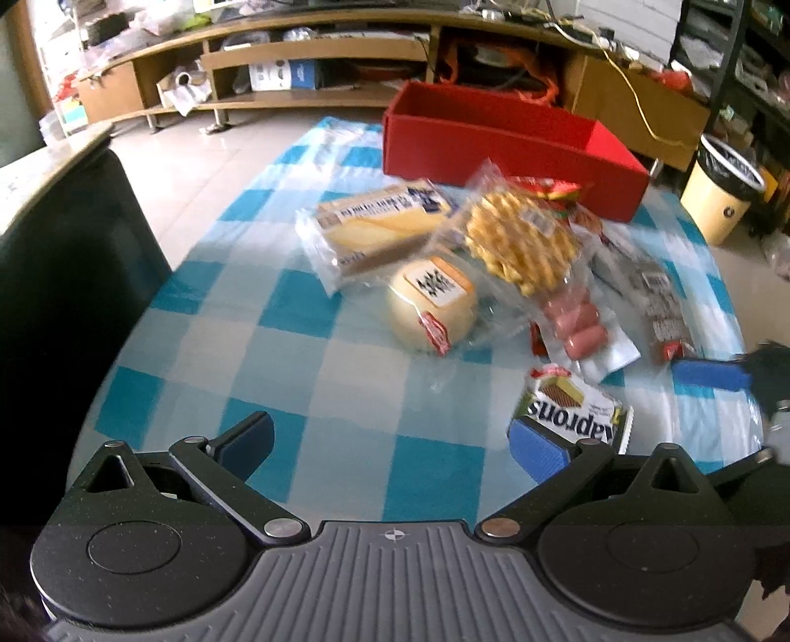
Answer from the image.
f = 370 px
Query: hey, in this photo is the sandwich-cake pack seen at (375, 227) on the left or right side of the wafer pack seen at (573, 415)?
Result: left
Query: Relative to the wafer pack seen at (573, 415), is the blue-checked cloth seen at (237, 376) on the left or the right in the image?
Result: left
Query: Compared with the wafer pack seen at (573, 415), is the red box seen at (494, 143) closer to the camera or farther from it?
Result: farther
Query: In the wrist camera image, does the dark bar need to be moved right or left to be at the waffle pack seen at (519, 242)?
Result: left
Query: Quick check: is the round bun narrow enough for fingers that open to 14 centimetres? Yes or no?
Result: yes
